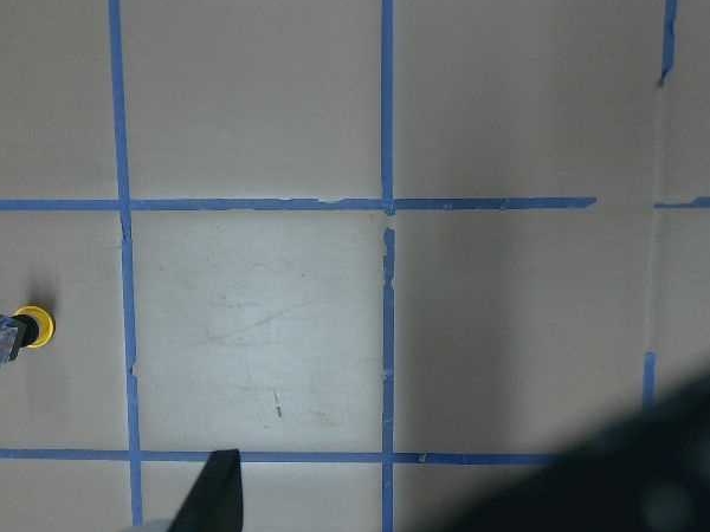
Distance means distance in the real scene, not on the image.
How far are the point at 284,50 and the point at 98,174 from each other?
200 mm

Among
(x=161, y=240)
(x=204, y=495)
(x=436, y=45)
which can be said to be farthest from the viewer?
(x=161, y=240)

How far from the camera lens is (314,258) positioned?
1.658ft

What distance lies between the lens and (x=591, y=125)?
1.559 ft

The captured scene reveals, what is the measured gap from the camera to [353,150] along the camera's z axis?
488 mm

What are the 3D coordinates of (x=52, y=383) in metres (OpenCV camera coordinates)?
(-0.289, 0.113, 0.536)

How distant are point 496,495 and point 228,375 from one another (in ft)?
0.930

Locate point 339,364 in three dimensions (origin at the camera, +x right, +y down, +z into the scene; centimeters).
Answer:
(-1.5, 9.3, 52.1)

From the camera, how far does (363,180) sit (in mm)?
492

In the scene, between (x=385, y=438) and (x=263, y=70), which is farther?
(x=385, y=438)

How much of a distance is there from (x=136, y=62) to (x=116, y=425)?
338 millimetres

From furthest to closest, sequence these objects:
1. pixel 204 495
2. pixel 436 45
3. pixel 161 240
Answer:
1. pixel 161 240
2. pixel 436 45
3. pixel 204 495

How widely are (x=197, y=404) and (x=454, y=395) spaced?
245 mm

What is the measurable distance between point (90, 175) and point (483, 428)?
0.431 meters

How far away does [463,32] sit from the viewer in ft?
1.530

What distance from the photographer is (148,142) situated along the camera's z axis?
494mm

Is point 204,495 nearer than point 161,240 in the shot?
Yes

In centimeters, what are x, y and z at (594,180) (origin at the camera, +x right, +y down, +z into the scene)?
(21.2, -7.6, 48.3)

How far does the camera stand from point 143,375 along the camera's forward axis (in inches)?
20.91

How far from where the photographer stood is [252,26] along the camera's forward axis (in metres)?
0.472

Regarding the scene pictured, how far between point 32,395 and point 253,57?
1.255 ft

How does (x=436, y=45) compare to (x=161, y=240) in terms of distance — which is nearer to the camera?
(x=436, y=45)

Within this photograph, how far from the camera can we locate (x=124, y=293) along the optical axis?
1.701 ft
